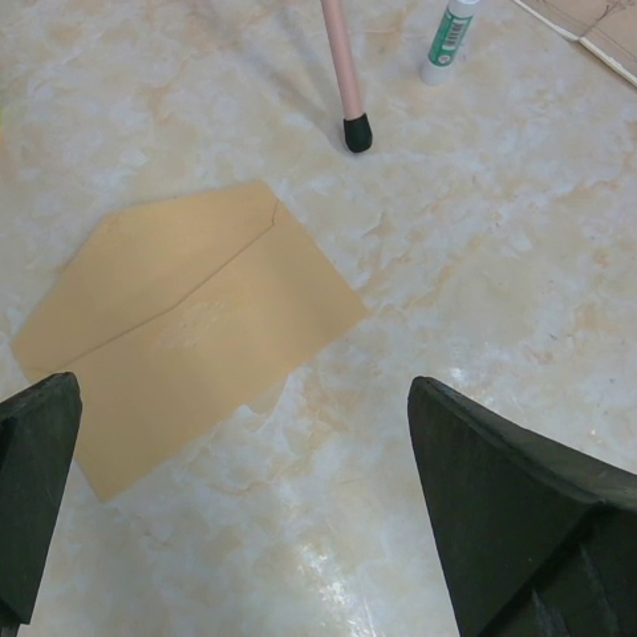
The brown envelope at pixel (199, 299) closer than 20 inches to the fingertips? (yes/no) Yes.
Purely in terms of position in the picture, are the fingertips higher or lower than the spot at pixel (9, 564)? Higher.
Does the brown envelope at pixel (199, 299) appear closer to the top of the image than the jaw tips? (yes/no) Yes.
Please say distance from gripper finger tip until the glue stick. Approximately 15.1 inches.
